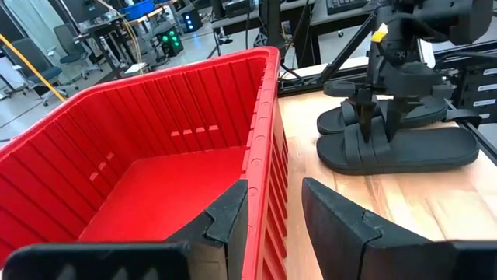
How much do the fingers need to go left or right to get in line with the black slide seen at (423,150), in millimeters? Use a full sentence.
Answer: Centering the tool tip on the black slide seen at (423,150) calls for a sideways translation of 264 millimeters right.
Along the tool's pointing axis, how far past the tip is the black slide seen at (423,150), in millimeters? Use a full sentence.
Answer: In the pointing direction, the distance still to close between the jaws and the black slide seen at (423,150) is 273 millimeters.
